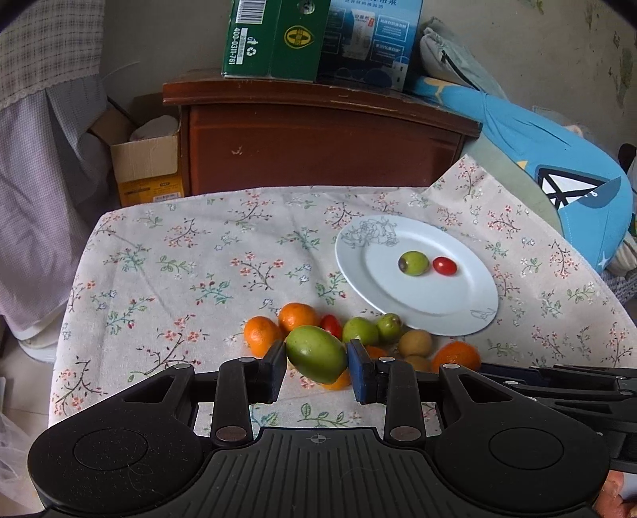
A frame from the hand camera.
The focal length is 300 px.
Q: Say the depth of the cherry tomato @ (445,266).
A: 0.330 m.
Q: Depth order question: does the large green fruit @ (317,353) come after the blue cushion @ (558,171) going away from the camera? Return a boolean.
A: False
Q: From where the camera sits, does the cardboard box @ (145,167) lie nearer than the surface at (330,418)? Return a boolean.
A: False
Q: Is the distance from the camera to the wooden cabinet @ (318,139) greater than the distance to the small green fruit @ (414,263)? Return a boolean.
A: True
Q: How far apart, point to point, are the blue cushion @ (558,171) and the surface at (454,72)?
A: 0.292 m.
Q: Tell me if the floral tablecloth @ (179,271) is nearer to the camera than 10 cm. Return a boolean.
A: False
